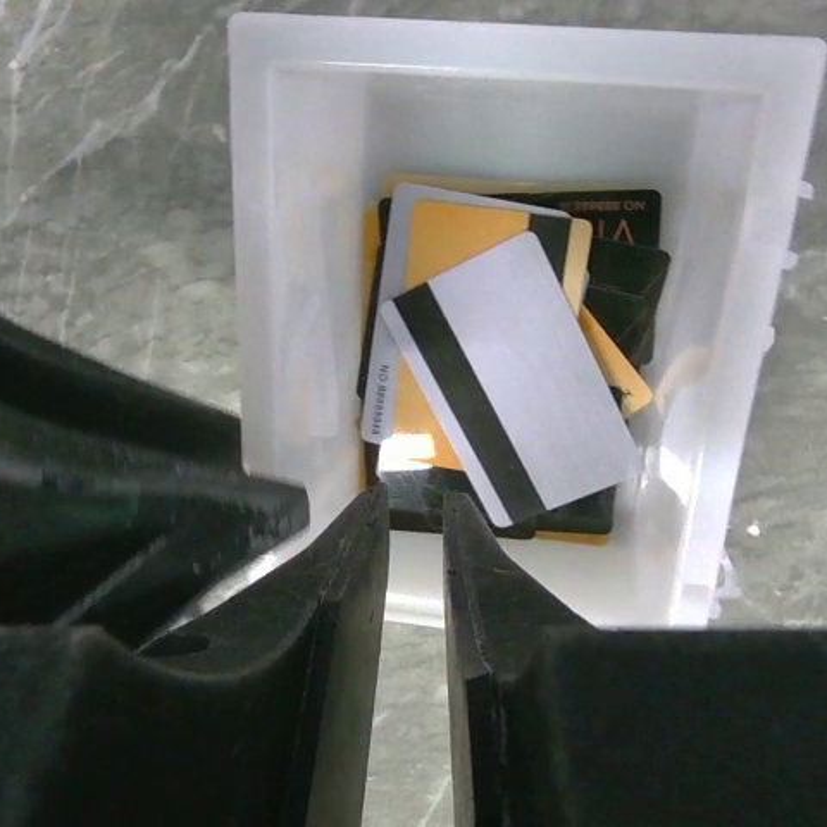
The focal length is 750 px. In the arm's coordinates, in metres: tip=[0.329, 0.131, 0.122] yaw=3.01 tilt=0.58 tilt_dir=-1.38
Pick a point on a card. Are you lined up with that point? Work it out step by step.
Card: at (521, 400)
Where the gripper would land: (479, 382)
Offset right in the picture ≈ 0.013 m
Offset up in the picture ≈ -0.005 m
Picture right, in the arm's axes = (cos(yaw), sin(yaw)) = (cos(3.01), sin(3.01)) = (-0.991, 0.131)
Picture up, in the arm's axes = (-sin(yaw), cos(yaw)) = (-0.131, -0.991)
Move = offset right × picture right + offset up × picture up = 0.013 × (-0.991, 0.131) + (-0.005) × (-0.131, -0.991) = (-0.012, 0.007) m
Goal = tip + move = (0.329, 0.131) + (-0.012, 0.007) = (0.317, 0.138) m
Distance to move = √((-0.012)² + 0.007²) = 0.014 m
Lined up (within 0.02 m)? 0.014 < 0.02, so yes
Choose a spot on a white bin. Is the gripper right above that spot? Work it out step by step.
White bin: at (667, 111)
Where the gripper would land: (479, 382)
Offset right in the picture ≈ 0.050 m
Offset up in the picture ≈ 0.079 m
Picture right, in the arm's axes = (cos(yaw), sin(yaw)) = (cos(3.01), sin(3.01)) = (-0.991, 0.131)
Picture up, in the arm's axes = (-sin(yaw), cos(yaw)) = (-0.131, -0.991)
Move = offset right × picture right + offset up × picture up = 0.050 × (-0.991, 0.131) + 0.079 × (-0.131, -0.991) = (-0.060, -0.072) m
Goal = tip + move = (0.329, 0.131) + (-0.060, -0.072) = (0.269, 0.059) m
Distance to move = √((-0.060)² + (-0.072)²) = 0.094 m
Lined up (within 0.02 m)? 0.094 ≥ 0.02, so no
